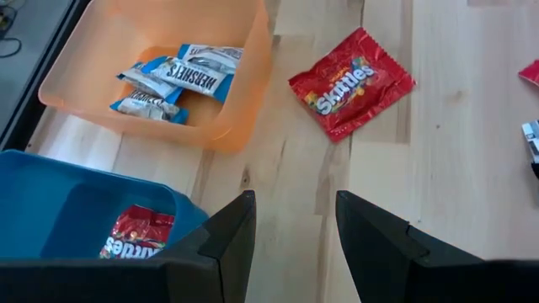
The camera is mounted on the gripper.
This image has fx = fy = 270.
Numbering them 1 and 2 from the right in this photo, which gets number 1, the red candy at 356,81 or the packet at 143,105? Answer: The red candy
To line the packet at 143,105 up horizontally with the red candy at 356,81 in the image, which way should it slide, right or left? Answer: Right
